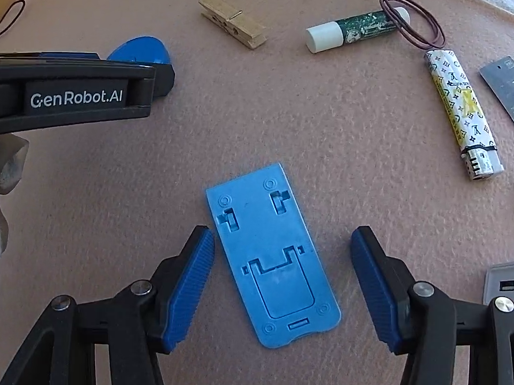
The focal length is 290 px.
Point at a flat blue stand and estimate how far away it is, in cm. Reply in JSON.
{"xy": [275, 261], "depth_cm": 11.8}
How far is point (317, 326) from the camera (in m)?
0.107
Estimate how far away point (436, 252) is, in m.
0.117
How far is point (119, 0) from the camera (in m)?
0.211
